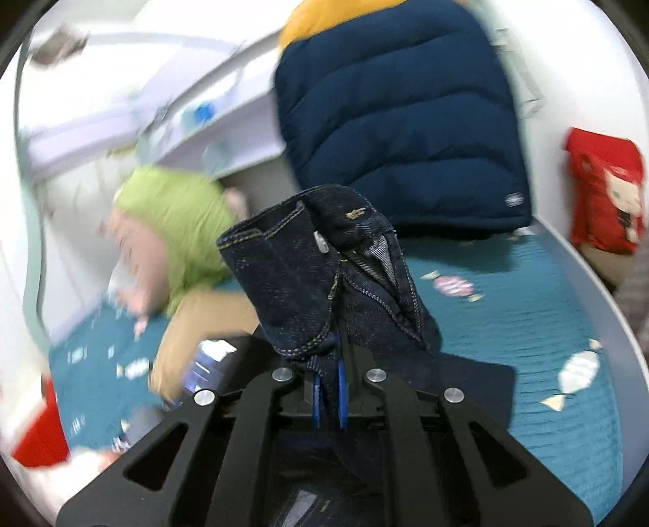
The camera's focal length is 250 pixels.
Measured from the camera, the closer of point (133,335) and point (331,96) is point (331,96).
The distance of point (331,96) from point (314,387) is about 0.621 meters.
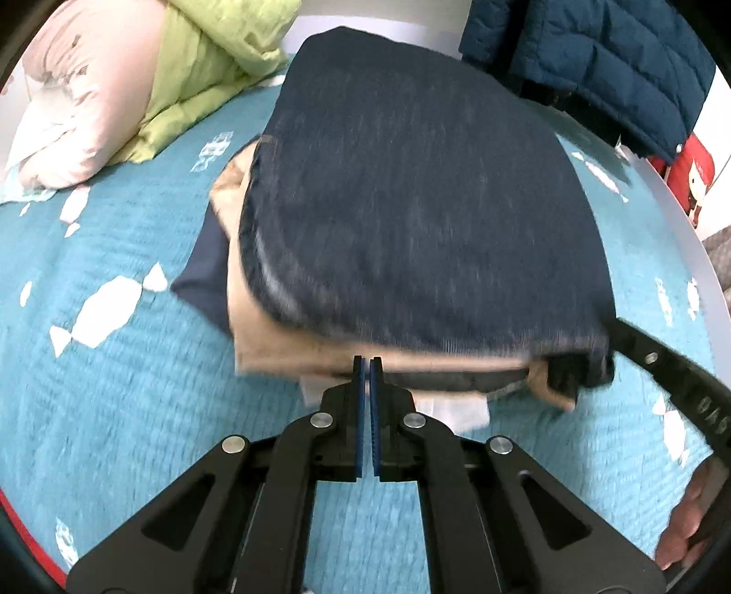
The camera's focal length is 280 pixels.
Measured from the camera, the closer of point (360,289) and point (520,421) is point (360,289).
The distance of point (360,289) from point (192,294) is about 0.137 meters.
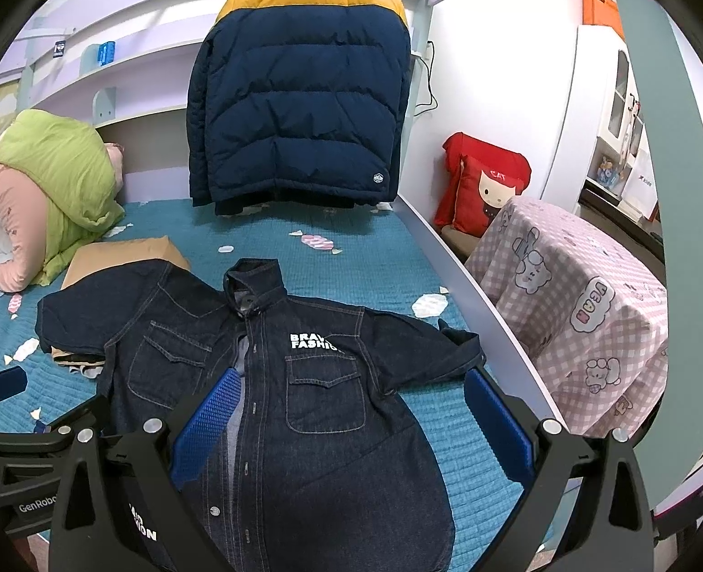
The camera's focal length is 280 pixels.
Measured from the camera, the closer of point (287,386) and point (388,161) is point (287,386).
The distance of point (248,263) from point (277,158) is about 0.324 meters.
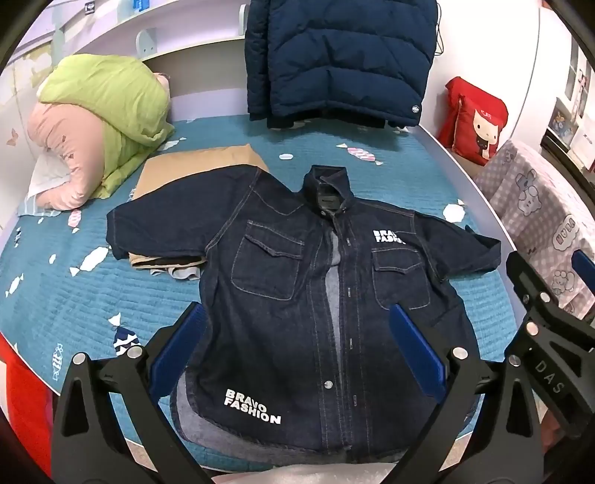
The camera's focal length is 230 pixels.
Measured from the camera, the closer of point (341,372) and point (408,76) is point (341,372).
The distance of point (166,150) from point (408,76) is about 0.898 meters.
